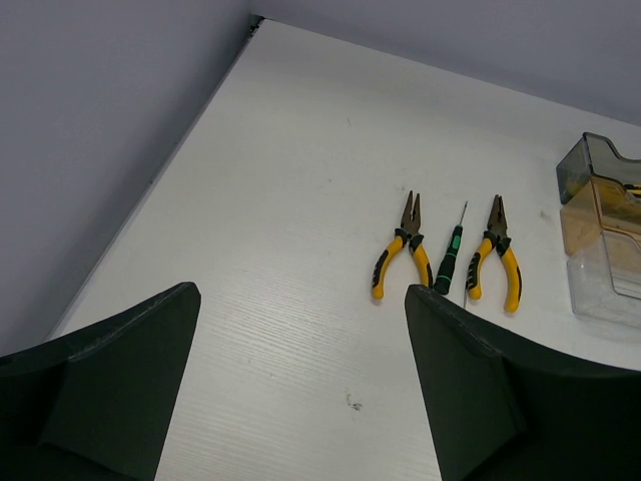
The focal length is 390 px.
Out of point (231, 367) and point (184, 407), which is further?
point (231, 367)

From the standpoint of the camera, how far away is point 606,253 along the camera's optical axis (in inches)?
16.16

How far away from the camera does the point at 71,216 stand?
397 millimetres

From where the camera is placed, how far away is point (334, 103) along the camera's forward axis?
22.74 inches

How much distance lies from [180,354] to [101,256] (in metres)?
0.367

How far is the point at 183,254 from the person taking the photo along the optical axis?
1.387 ft

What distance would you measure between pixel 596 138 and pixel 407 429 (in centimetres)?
44.6

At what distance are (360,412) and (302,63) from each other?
1.703 feet

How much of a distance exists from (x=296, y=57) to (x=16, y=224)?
1.537 feet

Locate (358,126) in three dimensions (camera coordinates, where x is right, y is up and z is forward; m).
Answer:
(0.059, 0.171, 0.557)

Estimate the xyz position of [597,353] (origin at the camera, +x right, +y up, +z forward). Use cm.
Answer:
(30.4, -11.5, 41.8)

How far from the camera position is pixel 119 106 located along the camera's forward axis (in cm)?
42.0

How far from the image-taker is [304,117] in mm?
555

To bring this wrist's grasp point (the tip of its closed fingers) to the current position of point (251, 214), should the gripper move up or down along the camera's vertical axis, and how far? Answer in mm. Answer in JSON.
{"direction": "up", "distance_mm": 54}

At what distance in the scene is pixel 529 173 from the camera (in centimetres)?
54.7

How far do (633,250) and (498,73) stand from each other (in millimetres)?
376

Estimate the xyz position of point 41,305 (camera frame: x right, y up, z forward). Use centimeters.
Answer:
(-27.5, -5.8, 38.7)

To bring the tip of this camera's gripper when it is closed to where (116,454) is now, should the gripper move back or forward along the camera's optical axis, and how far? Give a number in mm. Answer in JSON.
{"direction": "back", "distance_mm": 59}

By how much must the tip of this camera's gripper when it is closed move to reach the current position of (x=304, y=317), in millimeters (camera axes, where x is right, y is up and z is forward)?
(-6, -55, 253)

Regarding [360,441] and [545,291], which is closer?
[360,441]

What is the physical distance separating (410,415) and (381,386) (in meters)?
0.037

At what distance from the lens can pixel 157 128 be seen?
0.503 m

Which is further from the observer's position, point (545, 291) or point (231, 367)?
point (545, 291)

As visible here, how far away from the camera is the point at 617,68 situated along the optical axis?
0.604m

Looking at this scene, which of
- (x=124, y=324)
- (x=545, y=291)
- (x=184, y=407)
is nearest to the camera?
(x=124, y=324)

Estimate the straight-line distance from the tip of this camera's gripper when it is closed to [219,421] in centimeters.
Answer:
25.1

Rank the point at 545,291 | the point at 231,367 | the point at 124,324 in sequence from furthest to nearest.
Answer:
the point at 545,291 → the point at 231,367 → the point at 124,324
